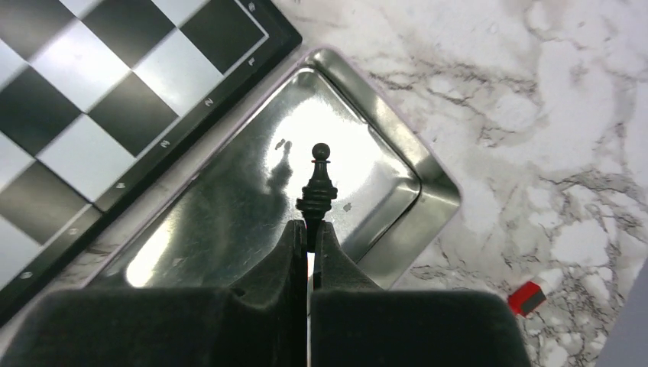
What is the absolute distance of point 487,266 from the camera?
9.70 inches

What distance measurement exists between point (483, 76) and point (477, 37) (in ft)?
0.086

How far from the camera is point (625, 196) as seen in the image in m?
0.266

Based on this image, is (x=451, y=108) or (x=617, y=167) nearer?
(x=451, y=108)

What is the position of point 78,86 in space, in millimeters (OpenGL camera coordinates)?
(-122, 49, -162)

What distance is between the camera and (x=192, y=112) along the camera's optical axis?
0.175m

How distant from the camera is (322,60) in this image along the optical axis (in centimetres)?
20.1

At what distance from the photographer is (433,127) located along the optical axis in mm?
223

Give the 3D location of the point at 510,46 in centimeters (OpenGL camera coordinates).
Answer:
(12.8, 9.6, -22.7)

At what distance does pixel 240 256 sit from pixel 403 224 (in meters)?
0.107

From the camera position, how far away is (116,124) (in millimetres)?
168

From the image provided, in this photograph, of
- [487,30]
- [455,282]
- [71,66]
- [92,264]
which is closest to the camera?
[71,66]

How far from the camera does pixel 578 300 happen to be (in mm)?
270

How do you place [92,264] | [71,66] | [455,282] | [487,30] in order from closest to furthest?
1. [71,66]
2. [92,264]
3. [487,30]
4. [455,282]

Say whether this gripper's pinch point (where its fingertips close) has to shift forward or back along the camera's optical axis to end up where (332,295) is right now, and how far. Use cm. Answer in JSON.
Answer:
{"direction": "back", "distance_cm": 11.6}

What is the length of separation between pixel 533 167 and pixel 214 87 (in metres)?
0.228

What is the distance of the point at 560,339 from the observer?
0.890ft

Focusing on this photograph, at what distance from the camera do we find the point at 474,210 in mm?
238

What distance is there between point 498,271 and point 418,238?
0.304 ft

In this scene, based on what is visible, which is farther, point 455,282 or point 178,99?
point 455,282

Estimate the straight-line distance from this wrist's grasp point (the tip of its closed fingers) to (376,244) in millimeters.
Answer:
85

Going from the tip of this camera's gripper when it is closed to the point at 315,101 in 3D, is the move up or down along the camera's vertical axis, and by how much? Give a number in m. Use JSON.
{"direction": "up", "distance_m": 0.070}

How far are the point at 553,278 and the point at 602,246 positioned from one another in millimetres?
51

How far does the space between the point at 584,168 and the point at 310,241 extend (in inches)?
9.76

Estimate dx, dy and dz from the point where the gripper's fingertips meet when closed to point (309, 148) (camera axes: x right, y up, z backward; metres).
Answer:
(-0.005, 0.042, -0.056)

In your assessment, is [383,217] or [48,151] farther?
[383,217]

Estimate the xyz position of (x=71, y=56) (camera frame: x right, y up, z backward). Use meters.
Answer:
(-0.124, 0.063, -0.159)
